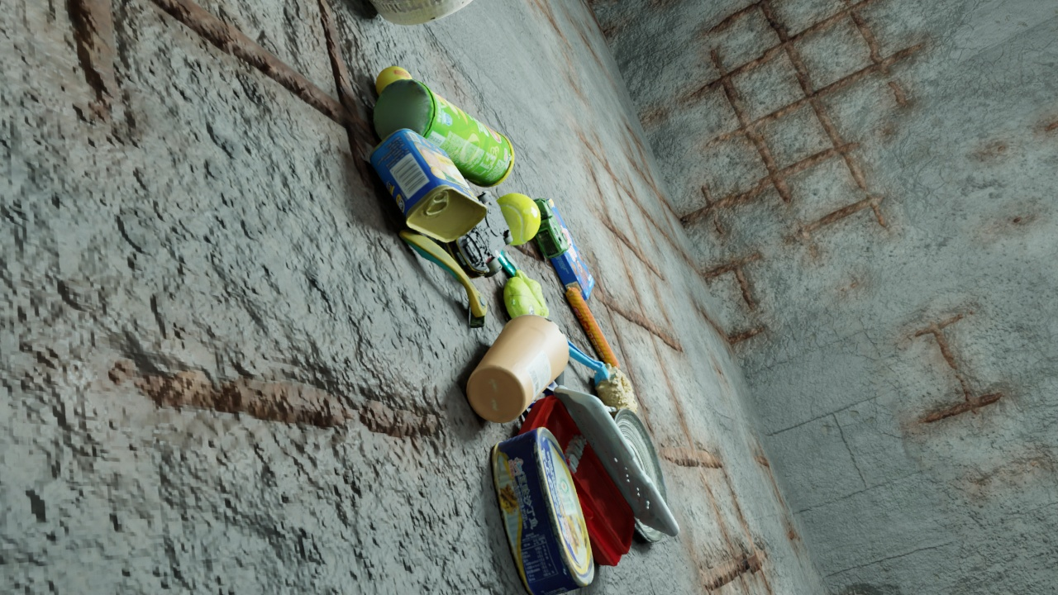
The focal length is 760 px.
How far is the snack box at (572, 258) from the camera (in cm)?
117.5
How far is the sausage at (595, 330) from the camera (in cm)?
115.3
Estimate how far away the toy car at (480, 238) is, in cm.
85.3
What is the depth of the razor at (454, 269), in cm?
75.3
